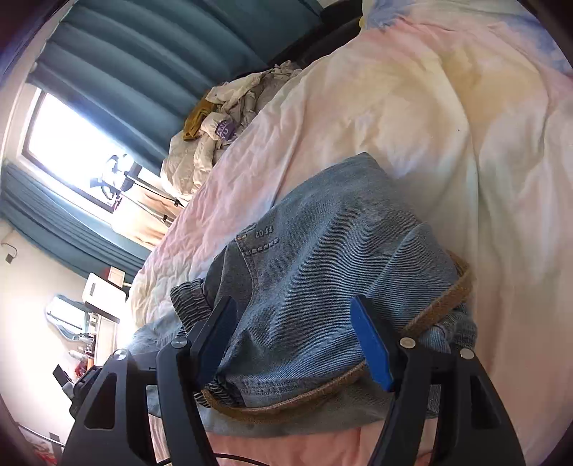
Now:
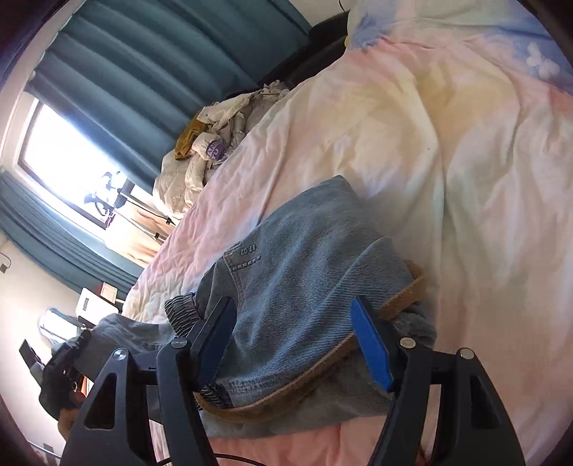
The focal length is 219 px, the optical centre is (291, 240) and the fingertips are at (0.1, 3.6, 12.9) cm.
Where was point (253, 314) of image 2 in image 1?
[271, 306]
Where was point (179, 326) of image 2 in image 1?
[186, 316]
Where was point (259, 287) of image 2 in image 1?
[277, 274]
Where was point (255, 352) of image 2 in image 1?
[275, 350]
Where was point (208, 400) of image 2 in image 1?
[218, 398]
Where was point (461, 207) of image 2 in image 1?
[495, 193]
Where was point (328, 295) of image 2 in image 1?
[366, 290]
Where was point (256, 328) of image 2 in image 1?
[275, 323]
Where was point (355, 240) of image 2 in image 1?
[393, 224]
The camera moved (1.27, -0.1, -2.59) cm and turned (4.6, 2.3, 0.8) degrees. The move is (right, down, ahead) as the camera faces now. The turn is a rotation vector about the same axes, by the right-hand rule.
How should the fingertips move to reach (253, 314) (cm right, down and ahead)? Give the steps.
In image 1: (271, 306)
Lens distortion: too large to triangulate
Depth by eye ≈ 19.3 cm
Right of the camera ≈ -3.4 cm
Down from the camera ≈ 6.9 cm
From the fingertips = (right, down, depth) - fingertips = (-3.4, 6.9, 19.3) - (0.1, 3.6, 12.9) = (-3.5, 3.3, 6.4) cm
Between the fingers? no
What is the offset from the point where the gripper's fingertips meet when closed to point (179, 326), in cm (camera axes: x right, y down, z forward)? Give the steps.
In image 1: (186, 316)
Lens distortion: too large to triangulate
Depth by eye ≈ 24.6 cm
Right of the camera ≈ -14.6 cm
Down from the camera ≈ 11.3 cm
From the fingertips = (right, down, depth) - fingertips = (-14.6, 11.3, 24.6) - (0.1, 3.6, 12.9) = (-14.7, 7.7, 11.7) cm
Between the fingers? no
